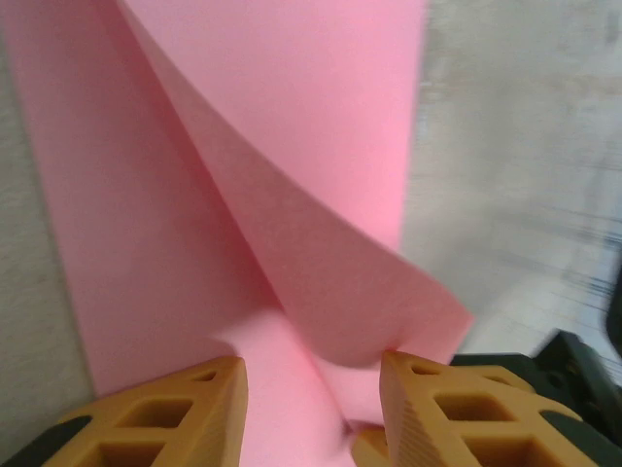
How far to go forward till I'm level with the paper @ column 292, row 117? 20 millimeters
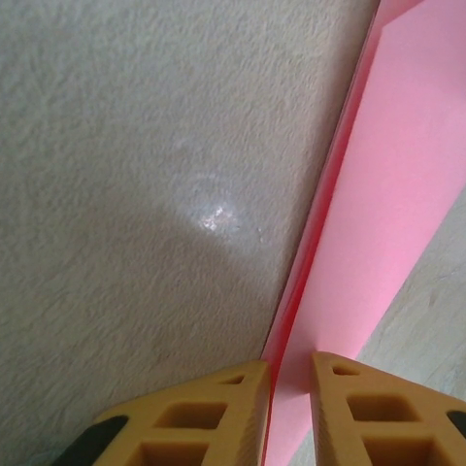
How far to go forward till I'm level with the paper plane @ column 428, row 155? 32 millimeters
